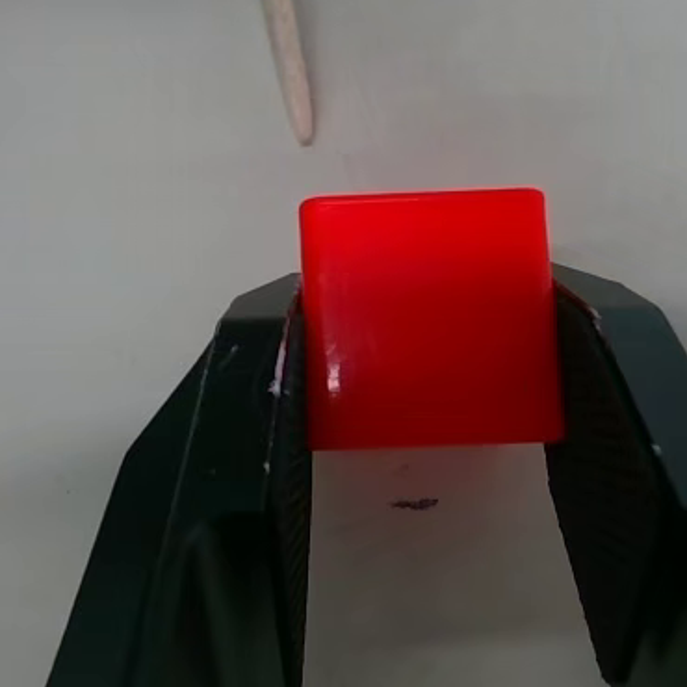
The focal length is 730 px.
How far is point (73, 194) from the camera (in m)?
0.112
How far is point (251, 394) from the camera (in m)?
0.068
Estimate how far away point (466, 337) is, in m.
0.080
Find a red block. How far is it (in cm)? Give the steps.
Position in the image: (429, 307)
Edges: (425, 194), (436, 445)
Apparent size = √((436 − 425)² + (445 − 194)²) = 251 px
Actual size ≈ 2.8 cm
Depth = focal length × actual size ÷ apparent size = 730 × 2.8 ÷ 251 = 8.1 cm
